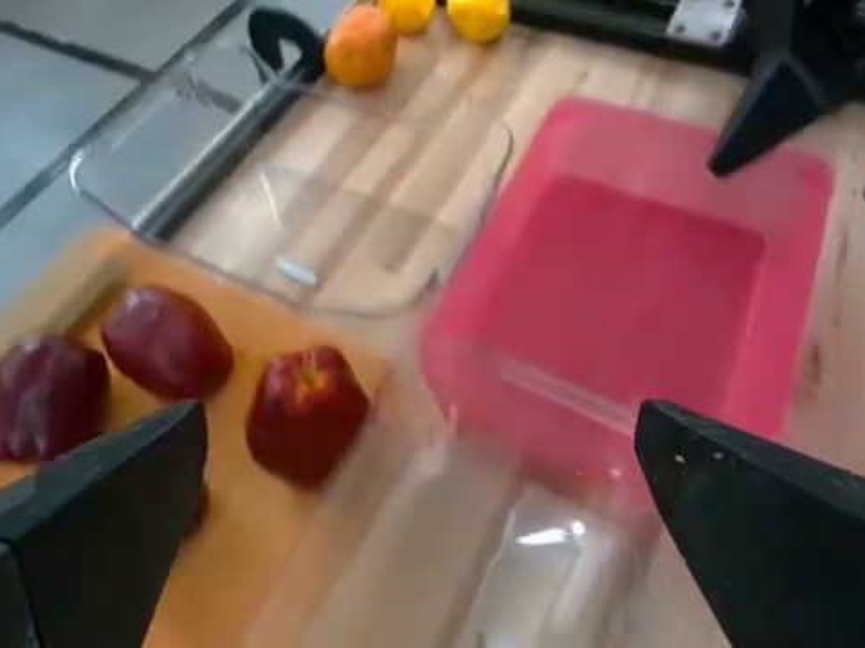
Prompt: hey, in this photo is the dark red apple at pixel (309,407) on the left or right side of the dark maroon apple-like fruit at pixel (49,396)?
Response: Right

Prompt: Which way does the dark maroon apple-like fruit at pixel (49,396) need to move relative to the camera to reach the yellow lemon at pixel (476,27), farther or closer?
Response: Farther

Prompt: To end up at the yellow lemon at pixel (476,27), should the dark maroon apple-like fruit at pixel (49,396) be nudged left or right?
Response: Right

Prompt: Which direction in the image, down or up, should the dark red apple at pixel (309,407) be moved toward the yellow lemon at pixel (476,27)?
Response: Up

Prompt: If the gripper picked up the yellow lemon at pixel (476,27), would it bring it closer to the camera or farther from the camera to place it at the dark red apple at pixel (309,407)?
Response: Closer

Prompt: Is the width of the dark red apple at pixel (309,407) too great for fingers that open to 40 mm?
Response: Yes

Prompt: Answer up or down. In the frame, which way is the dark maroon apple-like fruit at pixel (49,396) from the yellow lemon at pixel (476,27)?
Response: Down

